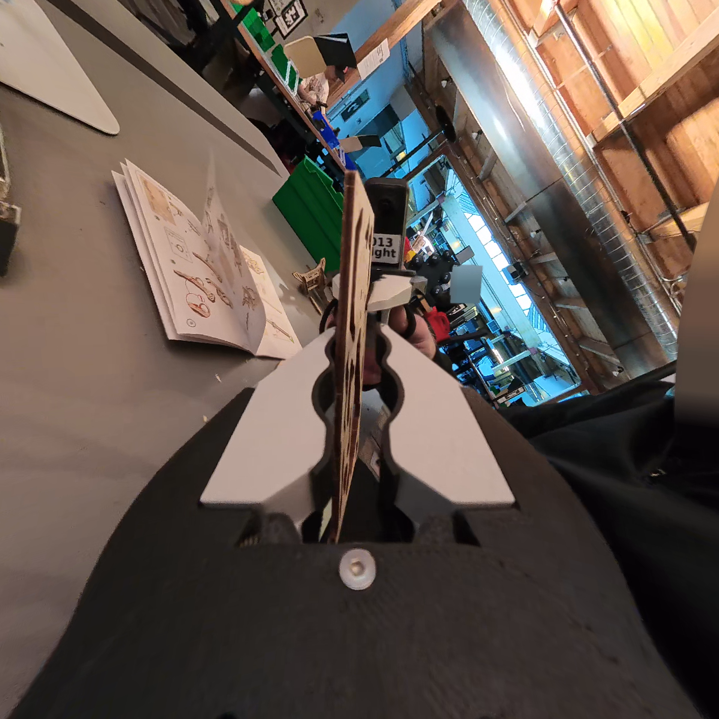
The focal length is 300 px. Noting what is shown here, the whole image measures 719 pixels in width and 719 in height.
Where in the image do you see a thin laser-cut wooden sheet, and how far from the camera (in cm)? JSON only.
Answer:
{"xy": [352, 272], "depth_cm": 11.1}

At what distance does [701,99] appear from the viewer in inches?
99.73

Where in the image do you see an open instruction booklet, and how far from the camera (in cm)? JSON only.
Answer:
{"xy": [202, 264], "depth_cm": 26.4}

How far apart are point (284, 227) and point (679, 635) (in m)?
0.64

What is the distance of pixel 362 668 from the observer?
0.04 metres

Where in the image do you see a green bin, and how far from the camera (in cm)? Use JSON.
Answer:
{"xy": [307, 210], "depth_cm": 58.3}

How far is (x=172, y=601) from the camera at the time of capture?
0.149 feet

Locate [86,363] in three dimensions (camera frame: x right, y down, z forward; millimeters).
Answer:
(-144, 2, 159)

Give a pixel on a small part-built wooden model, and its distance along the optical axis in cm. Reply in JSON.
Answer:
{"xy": [311, 278], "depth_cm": 45.4}

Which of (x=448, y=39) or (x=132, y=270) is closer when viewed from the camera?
(x=132, y=270)

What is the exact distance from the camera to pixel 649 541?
0.603ft

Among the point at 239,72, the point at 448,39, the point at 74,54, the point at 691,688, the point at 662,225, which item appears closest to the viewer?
the point at 691,688

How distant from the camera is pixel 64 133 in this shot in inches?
9.13

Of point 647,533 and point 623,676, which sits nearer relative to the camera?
point 623,676

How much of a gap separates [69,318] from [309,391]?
0.16 meters

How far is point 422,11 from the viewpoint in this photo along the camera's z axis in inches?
138.93

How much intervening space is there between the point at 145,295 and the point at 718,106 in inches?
169.54

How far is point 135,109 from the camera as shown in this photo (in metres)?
0.34

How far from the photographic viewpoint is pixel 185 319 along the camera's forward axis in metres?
0.21

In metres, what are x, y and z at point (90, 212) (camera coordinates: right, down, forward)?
(-0.190, -0.104, 0.213)

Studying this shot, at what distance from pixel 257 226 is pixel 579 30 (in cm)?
482.3
